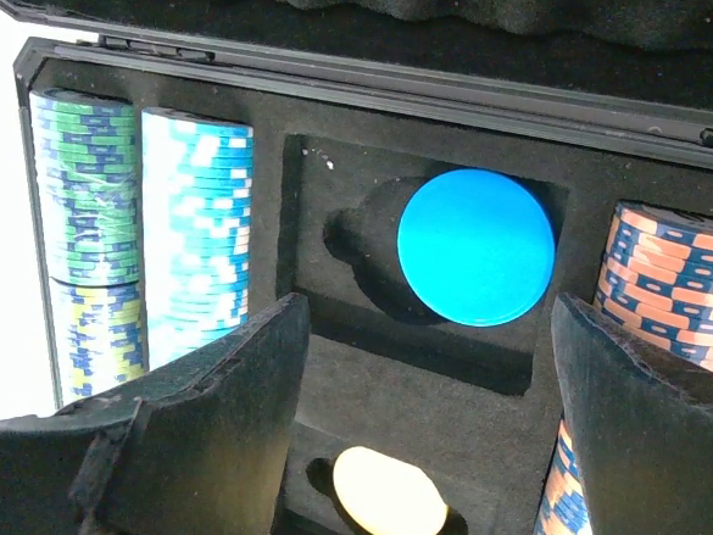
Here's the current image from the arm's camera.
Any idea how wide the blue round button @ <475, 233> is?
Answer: 1.9 inches
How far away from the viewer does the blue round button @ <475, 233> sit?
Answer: 6.3 inches
